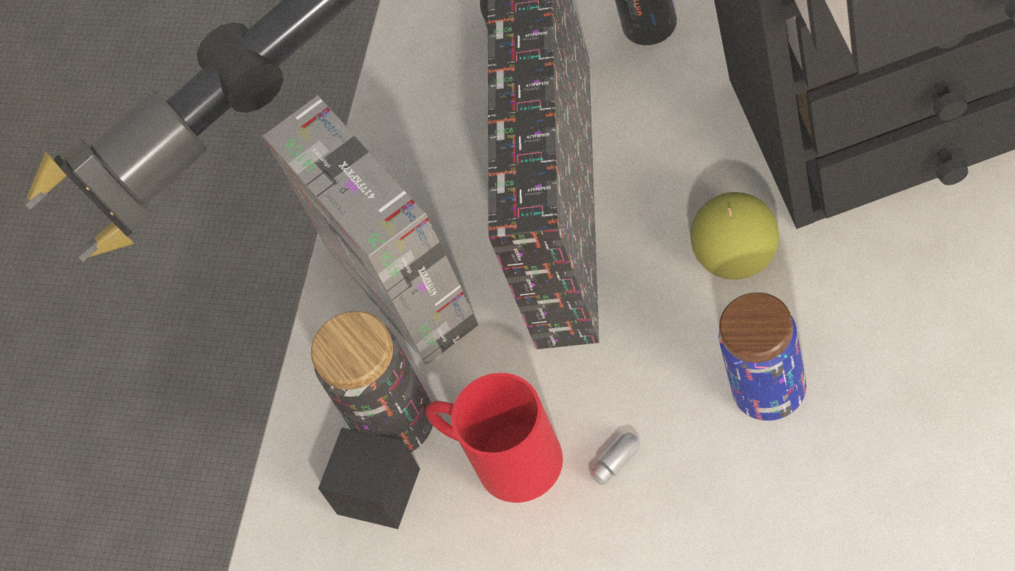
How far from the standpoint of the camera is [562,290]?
1.687 meters

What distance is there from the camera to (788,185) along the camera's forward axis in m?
1.727

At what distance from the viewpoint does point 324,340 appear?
5.426 feet

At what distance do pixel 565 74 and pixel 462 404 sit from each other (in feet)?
1.000

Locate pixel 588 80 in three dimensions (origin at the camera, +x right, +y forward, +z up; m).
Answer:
(0.076, 1.896, 0.194)

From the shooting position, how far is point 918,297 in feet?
5.674

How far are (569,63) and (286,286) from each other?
0.927 m

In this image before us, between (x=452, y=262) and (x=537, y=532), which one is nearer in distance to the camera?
(x=537, y=532)

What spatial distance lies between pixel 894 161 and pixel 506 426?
40.5 cm

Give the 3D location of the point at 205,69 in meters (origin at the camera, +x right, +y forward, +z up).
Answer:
(-0.271, 1.797, 0.193)

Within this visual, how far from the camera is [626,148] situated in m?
1.865

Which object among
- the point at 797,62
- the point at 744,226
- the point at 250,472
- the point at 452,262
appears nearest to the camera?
the point at 797,62

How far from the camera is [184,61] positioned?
2833mm

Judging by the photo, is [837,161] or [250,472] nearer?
[837,161]

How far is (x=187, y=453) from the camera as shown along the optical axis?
2.524 meters

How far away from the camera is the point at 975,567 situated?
1.604 m

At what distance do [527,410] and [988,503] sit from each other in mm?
390
